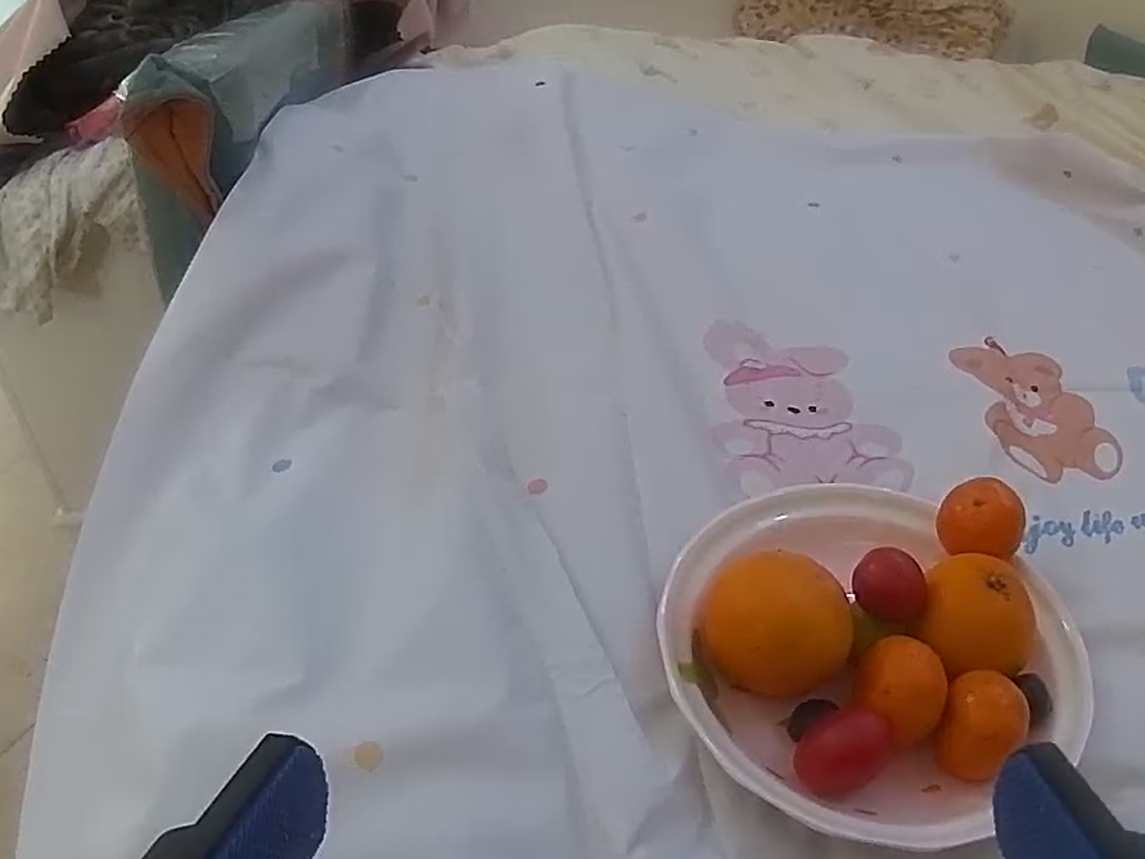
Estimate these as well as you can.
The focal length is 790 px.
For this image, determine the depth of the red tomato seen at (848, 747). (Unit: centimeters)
28.2 cm from the camera.

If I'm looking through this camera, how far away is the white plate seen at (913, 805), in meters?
Around 0.290 m.

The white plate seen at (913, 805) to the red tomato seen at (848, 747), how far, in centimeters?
Roughly 4.3 cm.

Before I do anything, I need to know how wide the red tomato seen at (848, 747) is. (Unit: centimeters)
roughly 3.9 cm

